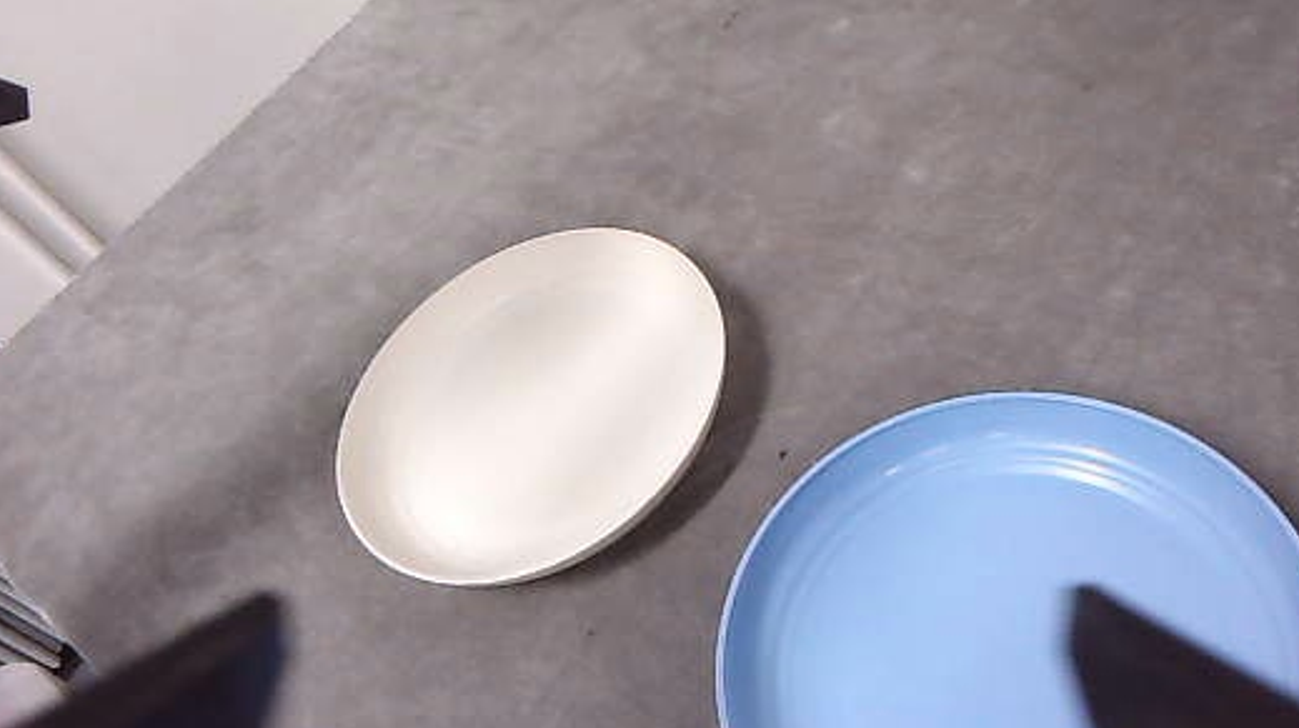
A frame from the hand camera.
Give the depth of the white plate relative to the camera. Answer in mm. Roughly 542 millimeters
For my lab report, what is the width of the white plate? Answer in mm. Roughly 196 millimeters
